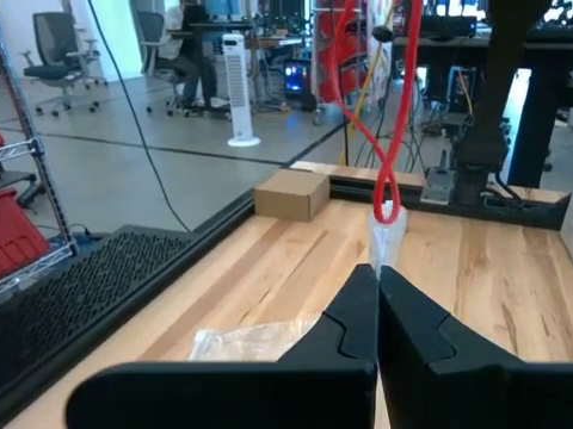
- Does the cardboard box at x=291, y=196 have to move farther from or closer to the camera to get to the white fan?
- farther
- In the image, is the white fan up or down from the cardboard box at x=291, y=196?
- up
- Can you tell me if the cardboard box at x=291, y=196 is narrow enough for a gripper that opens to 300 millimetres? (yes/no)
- yes
